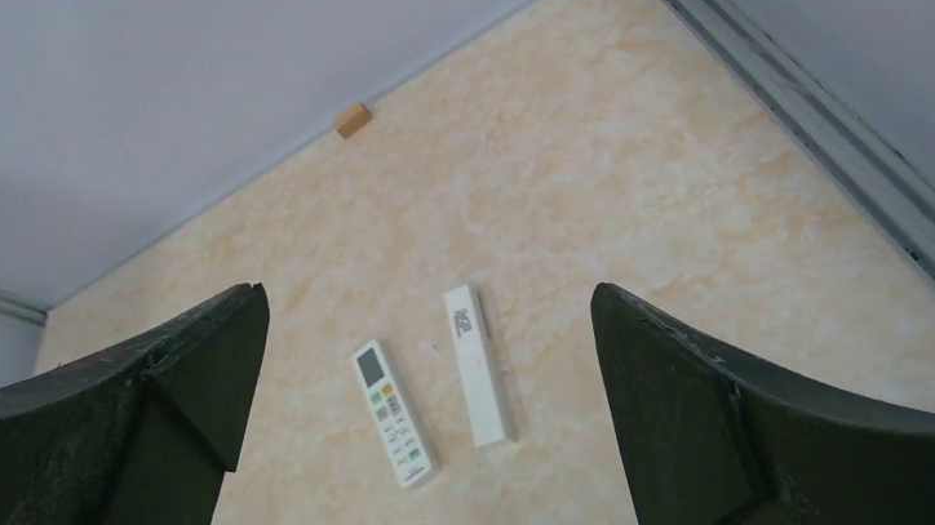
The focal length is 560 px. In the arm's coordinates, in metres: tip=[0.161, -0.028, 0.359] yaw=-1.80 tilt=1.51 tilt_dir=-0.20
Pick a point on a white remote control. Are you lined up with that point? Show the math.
White remote control: at (403, 441)
Where the gripper would land, going straight down: (678, 499)
Offset right in the image ~ -0.233 m
Offset up in the image ~ 0.071 m
Image right, in the arm's axes = (cos(yaw), sin(yaw)) = (cos(-1.80), sin(-1.80)) = (-0.227, -0.974)
Image up, in the arm's axes = (-sin(yaw), cos(yaw)) = (0.974, -0.227)
Move = offset right * image right + offset up * image up = -0.233 * (-0.227, -0.974) + 0.071 * (0.974, -0.227) = (0.122, 0.211) m
Goal = tip + move = (0.161, -0.028) + (0.122, 0.211) = (0.283, 0.183) m
Length of the move = sqrt(0.122**2 + 0.211**2) = 0.244 m
Lined up (within 0.02 m)? 0.244 >= 0.02, so no
